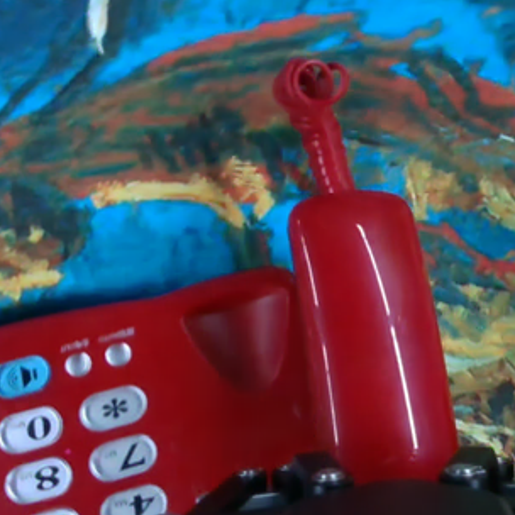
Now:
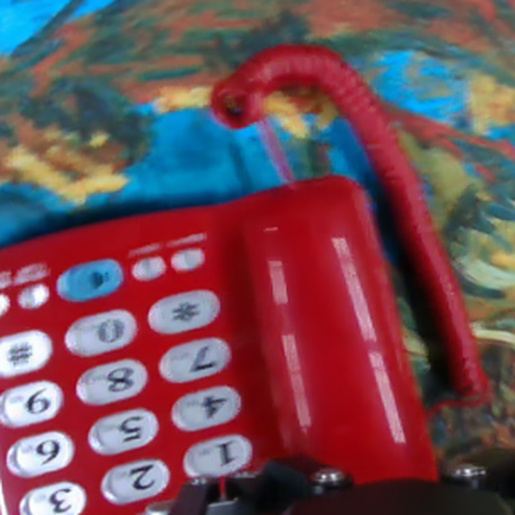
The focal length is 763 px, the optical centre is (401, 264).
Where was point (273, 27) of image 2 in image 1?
[208, 122]
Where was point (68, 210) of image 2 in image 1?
[4, 306]
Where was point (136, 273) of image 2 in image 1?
[65, 370]
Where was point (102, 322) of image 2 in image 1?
[31, 419]
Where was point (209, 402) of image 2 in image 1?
[137, 500]
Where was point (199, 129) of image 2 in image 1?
[135, 222]
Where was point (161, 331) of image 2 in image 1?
[90, 428]
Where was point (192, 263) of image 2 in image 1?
[121, 358]
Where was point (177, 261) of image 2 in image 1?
[106, 357]
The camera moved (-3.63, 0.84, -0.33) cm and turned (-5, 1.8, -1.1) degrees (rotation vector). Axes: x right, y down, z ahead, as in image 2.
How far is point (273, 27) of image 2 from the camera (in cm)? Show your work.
In image 1: (208, 122)
Lens distortion: small
With the camera's turn undone = (208, 122) rotated by (5, -1.8, 1.1) degrees = (181, 46)
Disparity in x = 181 - 273 = -92 px
Pixels from centre = 181 - 401 = -220 px
Depth = (focal length * move right - pixels from centre * move ahead) / disparity = (763 * (-3.63) - (-220) * (-0.33)) / (-92) = (-2769.69 - 72.6) / (-92) = -2842.29 / (-92) = 30.9 cm
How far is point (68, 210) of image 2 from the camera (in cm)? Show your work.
In image 1: (4, 306)
Lens distortion: small
With the camera's turn undone = (4, 306) rotated by (5, -1.8, 1.1) degrees = (-27, 232)
Disparity in x = -27 - 68 = -95 px
Pixels from centre = -27 - 401 = -428 px
Depth = (focal length * move right - pixels from centre * move ahead) / disparity = (763 * (-3.63) - (-428) * (-0.33)) / (-95) = (-2769.69 - 141.24) / (-95) = -2910.93 / (-95) = 30.6 cm
